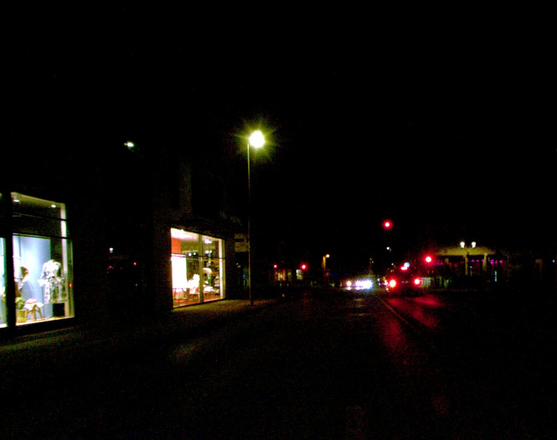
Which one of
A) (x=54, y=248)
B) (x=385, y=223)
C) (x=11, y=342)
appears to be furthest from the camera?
(x=385, y=223)

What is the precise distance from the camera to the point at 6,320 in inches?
390

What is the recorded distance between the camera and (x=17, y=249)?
11.5 meters

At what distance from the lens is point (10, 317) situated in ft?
32.7

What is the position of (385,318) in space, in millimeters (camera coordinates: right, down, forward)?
(3957, 3530, 12648)

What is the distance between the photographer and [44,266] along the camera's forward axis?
12.2 meters

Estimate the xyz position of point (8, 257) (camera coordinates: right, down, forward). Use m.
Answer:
(-6.08, 0.98, 10.18)

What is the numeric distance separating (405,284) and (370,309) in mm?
7233

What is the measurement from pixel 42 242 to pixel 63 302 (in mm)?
2585

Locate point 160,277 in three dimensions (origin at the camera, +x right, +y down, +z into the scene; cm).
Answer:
(-449, 240, 1616)

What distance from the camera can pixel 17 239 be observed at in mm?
11467

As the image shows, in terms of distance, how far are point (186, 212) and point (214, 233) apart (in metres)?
2.22

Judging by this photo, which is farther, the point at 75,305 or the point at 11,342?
the point at 75,305

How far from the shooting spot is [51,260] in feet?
42.7

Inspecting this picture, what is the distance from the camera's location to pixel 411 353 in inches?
270

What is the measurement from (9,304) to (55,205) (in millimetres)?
2952

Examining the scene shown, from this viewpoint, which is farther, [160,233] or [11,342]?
[160,233]

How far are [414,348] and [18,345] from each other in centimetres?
907

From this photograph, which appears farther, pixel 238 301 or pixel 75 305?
pixel 238 301

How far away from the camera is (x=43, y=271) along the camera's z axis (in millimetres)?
11601

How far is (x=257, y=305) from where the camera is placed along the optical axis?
1923cm

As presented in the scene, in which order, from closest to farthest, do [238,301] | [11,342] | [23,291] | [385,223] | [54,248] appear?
[11,342]
[23,291]
[54,248]
[238,301]
[385,223]

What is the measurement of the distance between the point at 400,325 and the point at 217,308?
9620mm
